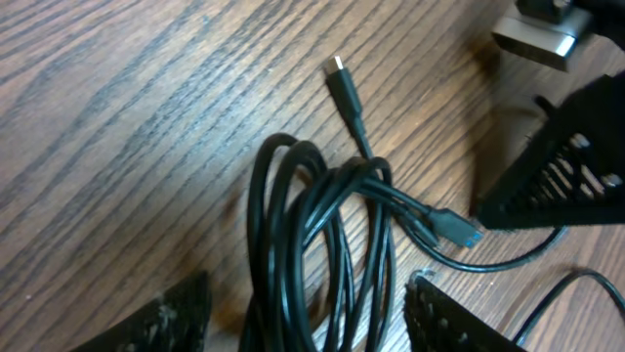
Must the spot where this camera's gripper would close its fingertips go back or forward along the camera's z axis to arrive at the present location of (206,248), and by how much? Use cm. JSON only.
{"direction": "forward", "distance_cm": 4.6}

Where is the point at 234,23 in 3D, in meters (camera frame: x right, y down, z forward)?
(-0.037, -0.072, 0.150)

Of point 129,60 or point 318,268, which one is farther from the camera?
point 318,268

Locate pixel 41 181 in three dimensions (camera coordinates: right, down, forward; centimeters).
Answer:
(-10.6, 0.2, 12.2)

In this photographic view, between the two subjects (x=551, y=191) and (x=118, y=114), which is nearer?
(x=118, y=114)

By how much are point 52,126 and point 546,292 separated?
0.294m

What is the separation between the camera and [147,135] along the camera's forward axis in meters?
0.135

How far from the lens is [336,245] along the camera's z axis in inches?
6.08

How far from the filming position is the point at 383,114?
0.176m

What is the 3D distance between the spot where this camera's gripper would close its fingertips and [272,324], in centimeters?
2.5

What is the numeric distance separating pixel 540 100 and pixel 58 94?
0.278 m

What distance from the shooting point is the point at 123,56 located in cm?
13.3

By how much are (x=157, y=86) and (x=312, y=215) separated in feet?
0.288

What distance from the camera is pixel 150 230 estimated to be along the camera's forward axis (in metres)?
0.134

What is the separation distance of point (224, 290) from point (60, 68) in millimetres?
114

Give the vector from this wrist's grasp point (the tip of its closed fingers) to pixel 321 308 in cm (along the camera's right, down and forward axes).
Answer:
(0.5, 3.2, 6.4)

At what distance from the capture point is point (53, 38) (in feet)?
0.411

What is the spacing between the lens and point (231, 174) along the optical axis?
14.7 cm

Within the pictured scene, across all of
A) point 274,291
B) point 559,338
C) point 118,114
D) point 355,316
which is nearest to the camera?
point 274,291

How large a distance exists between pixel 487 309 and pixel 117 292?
203 mm

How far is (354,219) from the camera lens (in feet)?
0.548

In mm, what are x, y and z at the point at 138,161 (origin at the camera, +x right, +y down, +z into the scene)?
(-74, -6, 134)

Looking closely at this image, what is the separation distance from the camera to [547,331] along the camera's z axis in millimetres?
213

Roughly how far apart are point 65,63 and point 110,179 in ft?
0.163

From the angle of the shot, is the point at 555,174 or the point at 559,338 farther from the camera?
the point at 559,338

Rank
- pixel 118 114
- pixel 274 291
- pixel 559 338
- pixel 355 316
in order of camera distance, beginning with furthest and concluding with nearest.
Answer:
pixel 559 338
pixel 355 316
pixel 118 114
pixel 274 291

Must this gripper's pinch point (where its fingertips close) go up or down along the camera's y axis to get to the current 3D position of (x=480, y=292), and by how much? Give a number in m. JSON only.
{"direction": "down", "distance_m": 0.038}
